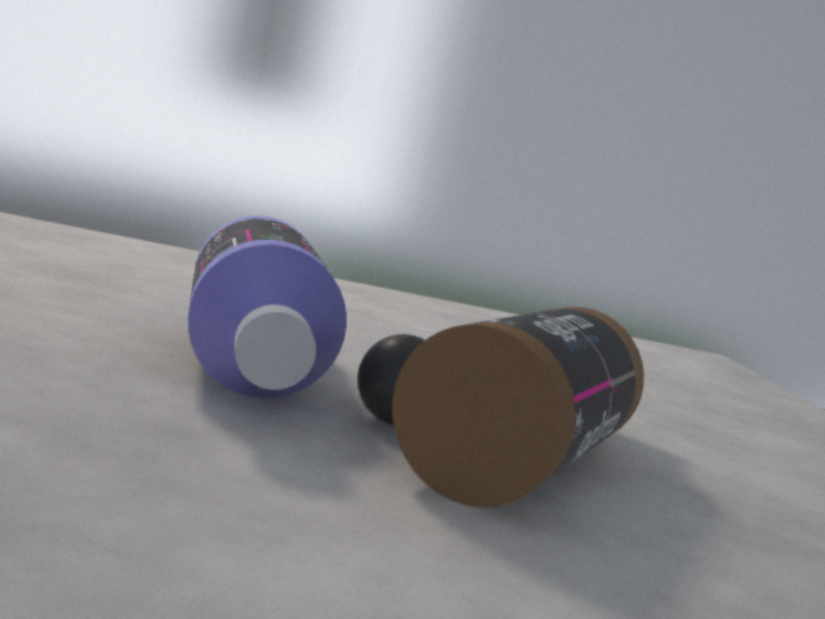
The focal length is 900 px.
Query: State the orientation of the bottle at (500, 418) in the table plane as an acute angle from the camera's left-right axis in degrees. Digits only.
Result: 63
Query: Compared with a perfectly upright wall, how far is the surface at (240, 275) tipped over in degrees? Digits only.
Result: 41
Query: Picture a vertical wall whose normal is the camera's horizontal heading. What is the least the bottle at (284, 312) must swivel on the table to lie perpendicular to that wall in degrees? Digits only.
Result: 14
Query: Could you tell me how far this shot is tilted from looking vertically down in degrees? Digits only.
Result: 81
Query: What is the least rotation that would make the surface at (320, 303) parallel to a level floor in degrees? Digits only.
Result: 58
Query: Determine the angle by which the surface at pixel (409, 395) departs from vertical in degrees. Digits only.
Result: 0
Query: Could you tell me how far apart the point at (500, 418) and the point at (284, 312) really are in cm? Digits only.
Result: 9.0
